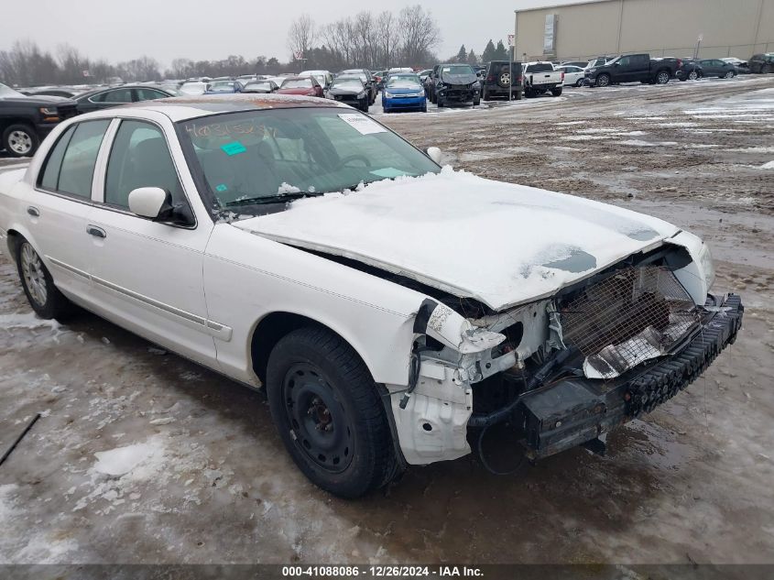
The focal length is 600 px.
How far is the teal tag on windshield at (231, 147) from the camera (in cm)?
328.1
